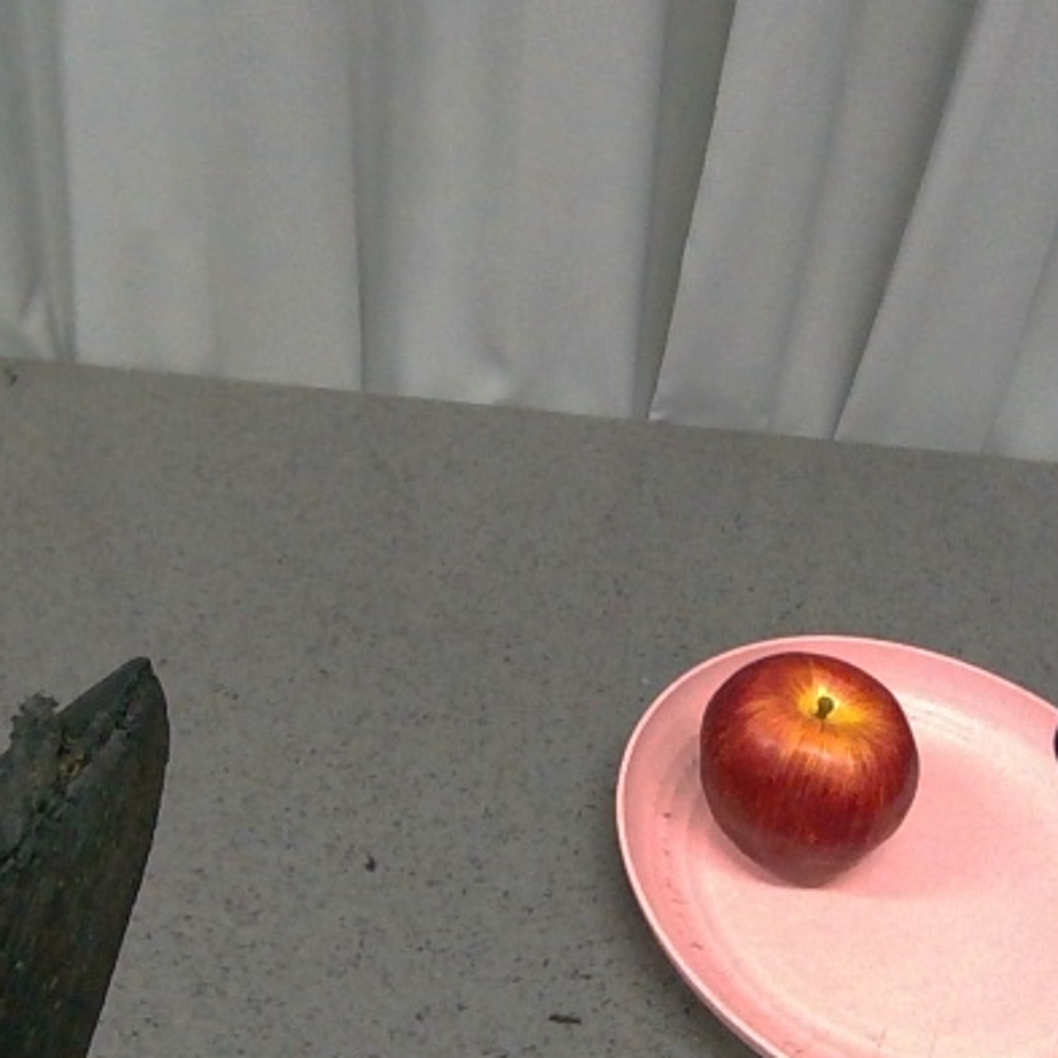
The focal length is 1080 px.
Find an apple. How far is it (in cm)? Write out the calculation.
Position in the image: (808, 755)
Edges: (737, 669), (871, 848)
Apparent span = √((871 - 737)² + (848 - 669)²) = 224 px
Actual span ≈ 7.9 cm
Depth = focal length · actual span / apparent span = 1080 · 7.9 / 224 = 38.1 cm
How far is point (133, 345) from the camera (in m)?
0.760
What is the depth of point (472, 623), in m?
0.551
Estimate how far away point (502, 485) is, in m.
0.663
